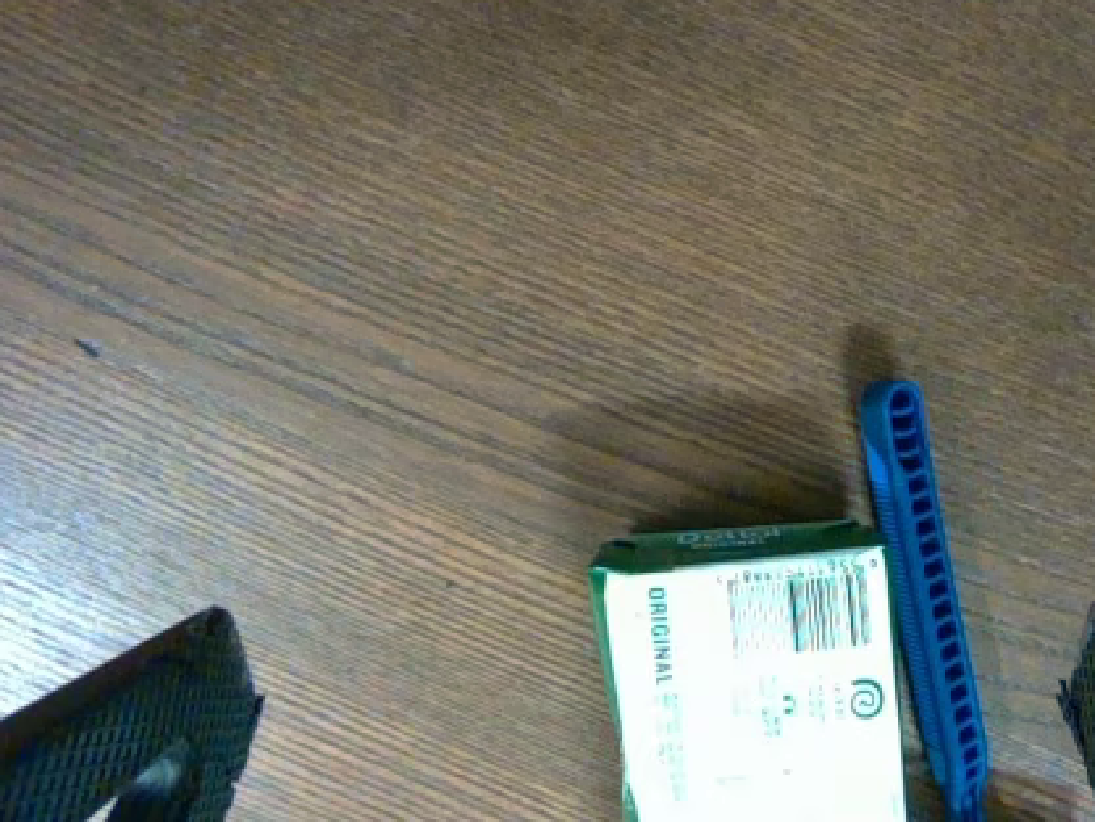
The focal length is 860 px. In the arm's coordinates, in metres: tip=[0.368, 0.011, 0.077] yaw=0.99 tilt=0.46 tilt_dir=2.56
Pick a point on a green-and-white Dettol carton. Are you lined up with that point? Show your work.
Green-and-white Dettol carton: at (747, 636)
Where the gripper would land: (666, 509)
Offset right in the picture ≈ 0.016 m
Offset up in the picture ≈ -0.018 m
Picture right, in the arm's axes = (cos(yaw), sin(yaw)) = (cos(0.99), sin(0.99)) = (0.549, 0.836)
Picture up, in the arm's axes = (-sin(yaw), cos(yaw)) = (-0.836, 0.549)
Move = offset right * picture right + offset up * picture up = 0.016 * (0.549, 0.836) + (-0.018) * (-0.836, 0.549) = (0.024, 0.003) m
Goal = tip + move = (0.368, 0.011) + (0.024, 0.003) = (0.392, 0.014) m
Distance to move = sqrt(0.024^2 + 0.003^2) = 0.024 m
Lined up (within 0.02 m)? 0.024 >= 0.02, so no
